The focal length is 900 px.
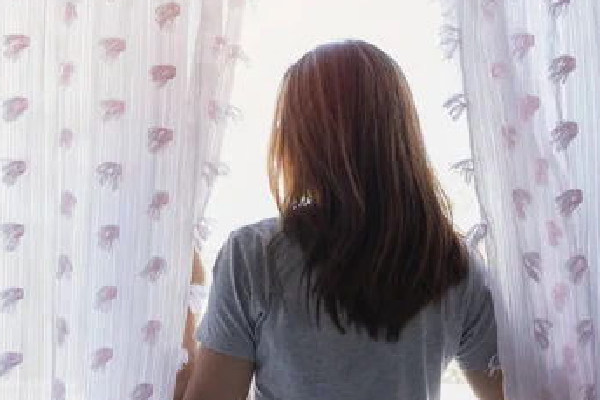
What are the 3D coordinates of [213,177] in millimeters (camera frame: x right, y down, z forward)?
(-123, -32, 1282)

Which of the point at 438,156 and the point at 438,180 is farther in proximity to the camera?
the point at 438,156

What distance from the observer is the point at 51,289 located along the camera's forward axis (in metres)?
1.27

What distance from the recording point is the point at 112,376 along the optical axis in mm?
1260

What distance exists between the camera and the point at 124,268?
1.26 m

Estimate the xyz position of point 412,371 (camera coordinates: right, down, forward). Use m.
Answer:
(0.14, 0.22, 1.15)

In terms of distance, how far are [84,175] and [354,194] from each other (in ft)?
1.31

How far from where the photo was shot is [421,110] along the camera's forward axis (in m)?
1.48

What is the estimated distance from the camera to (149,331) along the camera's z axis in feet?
4.14

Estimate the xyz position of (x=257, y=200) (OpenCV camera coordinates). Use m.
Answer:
(-0.07, 0.00, 1.56)

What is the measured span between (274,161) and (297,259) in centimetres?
15

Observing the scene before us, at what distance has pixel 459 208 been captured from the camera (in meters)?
1.45

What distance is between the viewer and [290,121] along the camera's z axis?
1.19 metres

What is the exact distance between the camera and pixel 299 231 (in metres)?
1.13

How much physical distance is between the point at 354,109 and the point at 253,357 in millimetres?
341

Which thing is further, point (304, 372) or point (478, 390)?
point (478, 390)

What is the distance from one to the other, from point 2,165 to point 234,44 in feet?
1.23

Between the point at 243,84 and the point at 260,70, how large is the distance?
70 millimetres

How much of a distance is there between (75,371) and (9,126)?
0.36 metres

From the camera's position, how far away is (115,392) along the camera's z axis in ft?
4.13
